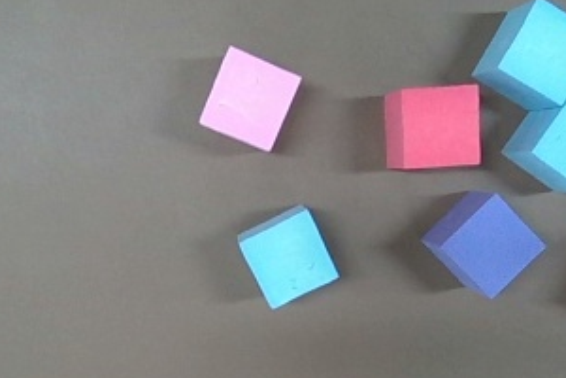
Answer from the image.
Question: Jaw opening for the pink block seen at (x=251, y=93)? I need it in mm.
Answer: Close to 59 mm.

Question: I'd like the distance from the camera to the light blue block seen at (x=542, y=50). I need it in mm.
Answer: That's 558 mm.

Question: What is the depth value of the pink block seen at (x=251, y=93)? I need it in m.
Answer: It's 0.561 m away.

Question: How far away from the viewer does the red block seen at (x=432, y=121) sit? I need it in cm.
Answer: That's 56.5 cm.

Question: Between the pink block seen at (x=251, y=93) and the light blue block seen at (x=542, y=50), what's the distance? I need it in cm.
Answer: It's about 22.5 cm.

